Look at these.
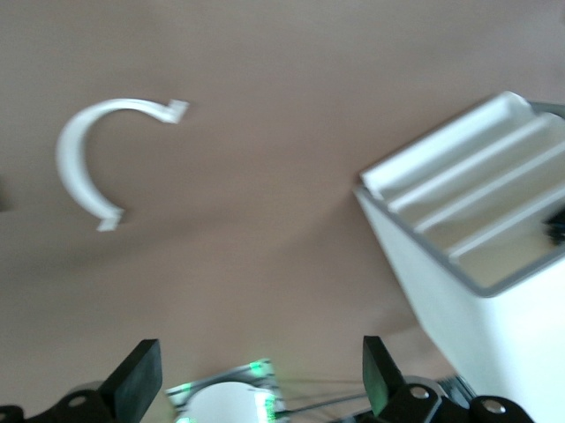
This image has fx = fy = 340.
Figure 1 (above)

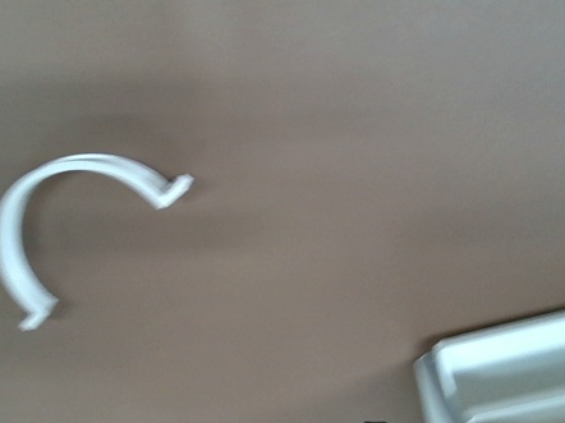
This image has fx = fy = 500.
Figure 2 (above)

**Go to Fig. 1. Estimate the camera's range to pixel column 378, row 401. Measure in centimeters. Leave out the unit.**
12.3

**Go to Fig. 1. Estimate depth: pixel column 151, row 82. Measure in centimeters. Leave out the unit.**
41.7

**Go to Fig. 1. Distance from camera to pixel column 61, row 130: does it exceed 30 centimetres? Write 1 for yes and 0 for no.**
1

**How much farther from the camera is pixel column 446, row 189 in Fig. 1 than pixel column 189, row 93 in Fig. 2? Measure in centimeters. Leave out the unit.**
6.4

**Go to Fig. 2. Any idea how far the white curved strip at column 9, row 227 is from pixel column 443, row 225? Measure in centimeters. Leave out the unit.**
37.0

